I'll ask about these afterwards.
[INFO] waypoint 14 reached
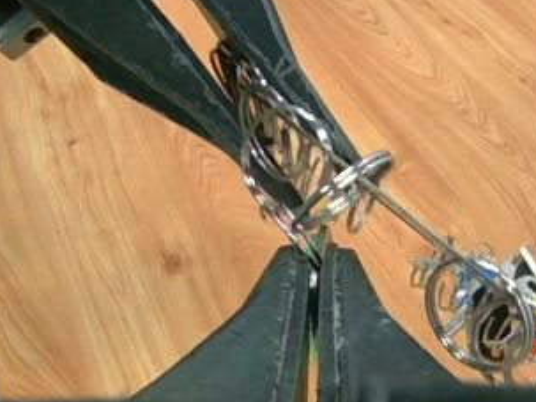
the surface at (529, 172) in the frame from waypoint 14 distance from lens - 546 millimeters.
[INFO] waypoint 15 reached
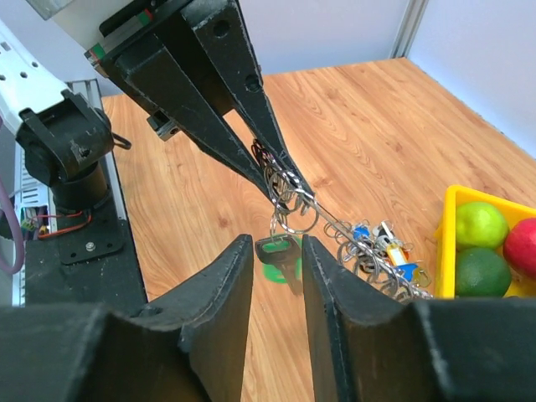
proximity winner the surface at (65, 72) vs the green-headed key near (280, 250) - The green-headed key near (280, 250).
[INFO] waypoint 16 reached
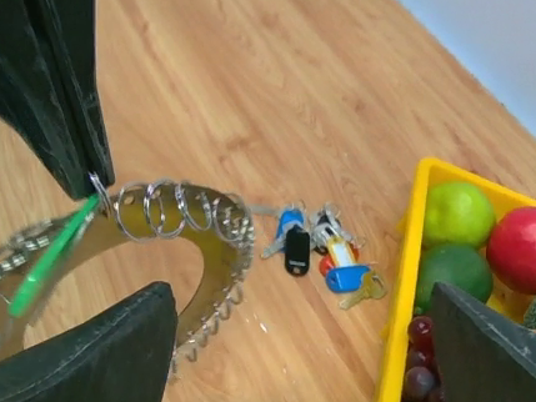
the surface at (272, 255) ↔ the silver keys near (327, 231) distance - 60 millimeters.
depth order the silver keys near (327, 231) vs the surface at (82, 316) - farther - The silver keys near (327, 231).
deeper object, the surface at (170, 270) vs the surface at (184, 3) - The surface at (184, 3).
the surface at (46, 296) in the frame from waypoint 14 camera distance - 451 millimeters.
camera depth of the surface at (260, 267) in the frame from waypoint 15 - 448 millimeters.
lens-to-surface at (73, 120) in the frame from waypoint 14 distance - 556 millimeters.
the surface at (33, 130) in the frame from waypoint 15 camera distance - 359 millimeters.
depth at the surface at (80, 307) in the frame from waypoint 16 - 390 millimeters.
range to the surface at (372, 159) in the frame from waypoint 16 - 589 millimeters.
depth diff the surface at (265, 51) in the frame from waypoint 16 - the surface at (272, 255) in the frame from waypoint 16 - 217 millimeters.
